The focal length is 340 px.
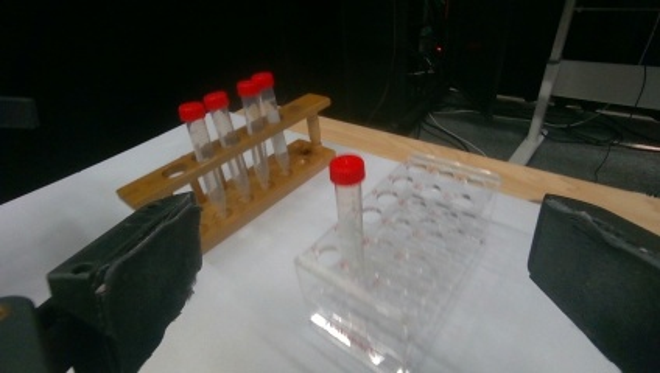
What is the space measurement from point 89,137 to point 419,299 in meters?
1.15

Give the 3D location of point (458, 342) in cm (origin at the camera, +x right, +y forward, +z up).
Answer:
(8.9, 23.4, -10.9)

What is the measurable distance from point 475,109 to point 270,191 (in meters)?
1.86

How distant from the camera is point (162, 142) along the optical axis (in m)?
0.55

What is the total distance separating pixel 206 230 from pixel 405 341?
22.5 cm

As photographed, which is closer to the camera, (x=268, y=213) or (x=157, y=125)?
(x=268, y=213)

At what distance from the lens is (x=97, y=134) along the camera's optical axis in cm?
102.5

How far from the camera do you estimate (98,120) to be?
1.02 m

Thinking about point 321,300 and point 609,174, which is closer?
point 321,300

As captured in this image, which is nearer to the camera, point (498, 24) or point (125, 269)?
point (125, 269)

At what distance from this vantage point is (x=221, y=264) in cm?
31.5

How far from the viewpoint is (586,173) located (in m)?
1.37

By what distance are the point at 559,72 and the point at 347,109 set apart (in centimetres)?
91.7

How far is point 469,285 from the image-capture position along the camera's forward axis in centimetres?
27.0

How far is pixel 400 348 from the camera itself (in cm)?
19.0

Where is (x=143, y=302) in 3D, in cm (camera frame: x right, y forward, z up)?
(-3.7, 6.7, -2.3)

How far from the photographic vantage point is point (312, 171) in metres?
0.42
